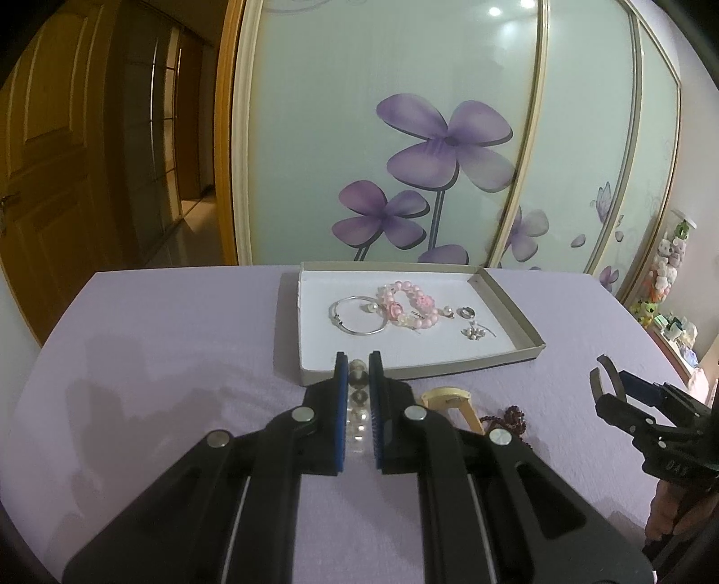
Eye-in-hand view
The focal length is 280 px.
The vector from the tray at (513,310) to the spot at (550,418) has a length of 17 centimetres.
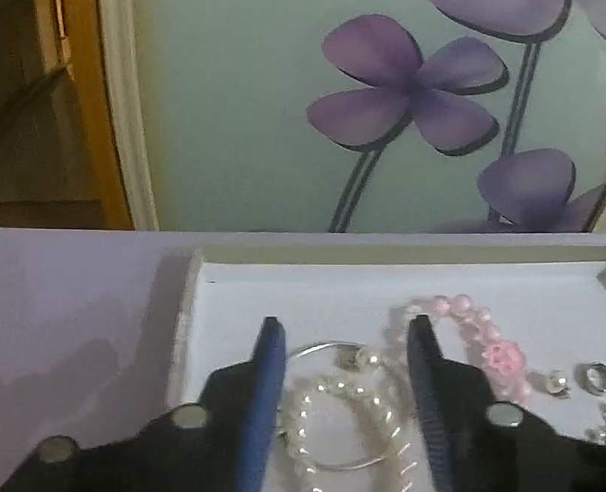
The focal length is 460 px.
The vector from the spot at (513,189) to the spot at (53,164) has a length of 174 centimetres.
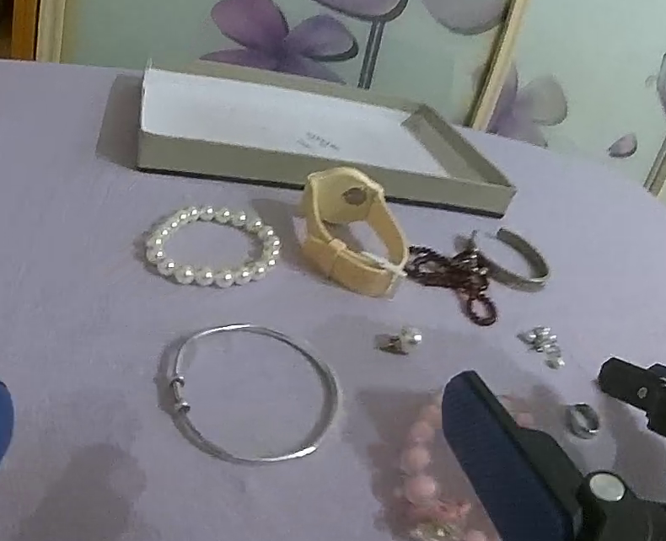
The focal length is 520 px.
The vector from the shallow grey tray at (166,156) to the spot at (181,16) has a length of 56 centimetres.
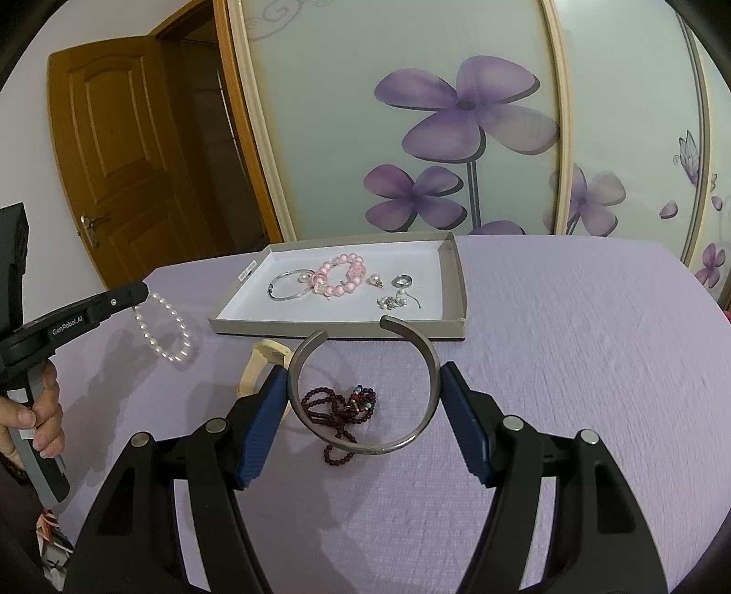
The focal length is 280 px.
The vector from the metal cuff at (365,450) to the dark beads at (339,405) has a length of 11 centimetres.
